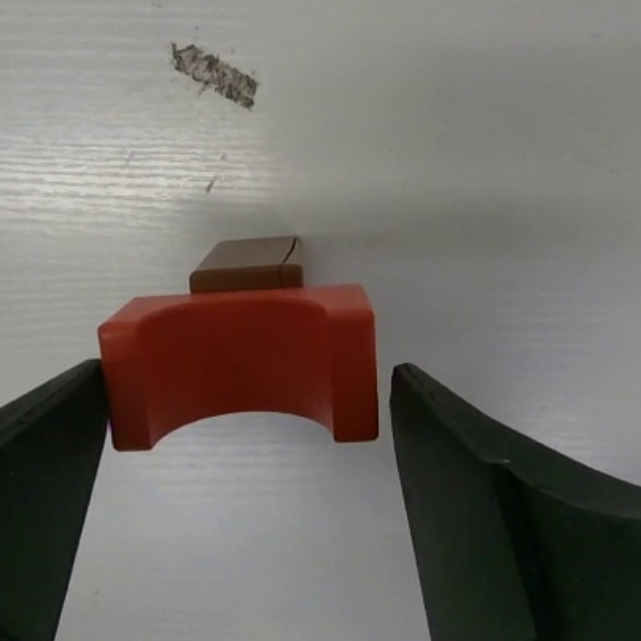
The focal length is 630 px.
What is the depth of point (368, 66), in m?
0.202
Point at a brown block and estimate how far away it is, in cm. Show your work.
Location: (245, 263)
Edges: (198, 267), (301, 261)
Span in pixels = √((301 − 198)² + (267 − 261)²) = 103 px
Physical span ≈ 2.8 cm
Depth = focal length × physical span ÷ span in pixels = 630 × 2.8 ÷ 103 = 17.1 cm
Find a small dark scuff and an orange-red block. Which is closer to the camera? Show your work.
Small dark scuff: pixel (191, 62), depth ≈ 20.4 cm
Orange-red block: pixel (188, 358), depth ≈ 14.2 cm
Comparison: 14.2 < 20.4
Closer to the camera: orange-red block
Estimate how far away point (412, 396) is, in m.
0.127
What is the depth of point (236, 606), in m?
0.247
